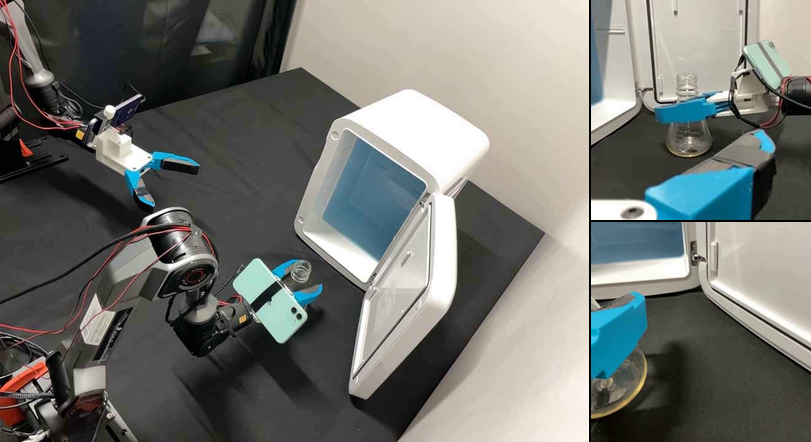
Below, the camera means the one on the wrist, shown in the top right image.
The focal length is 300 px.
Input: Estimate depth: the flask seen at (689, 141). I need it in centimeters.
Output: 48.6 centimeters
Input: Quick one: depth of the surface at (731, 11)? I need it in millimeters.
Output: 628 millimeters
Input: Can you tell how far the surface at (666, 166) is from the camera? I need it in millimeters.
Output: 473 millimeters
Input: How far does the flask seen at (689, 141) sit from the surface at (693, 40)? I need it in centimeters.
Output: 25.5 centimeters
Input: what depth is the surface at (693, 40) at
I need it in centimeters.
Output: 64.3 centimeters
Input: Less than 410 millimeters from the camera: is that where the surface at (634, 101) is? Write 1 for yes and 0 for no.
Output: 0
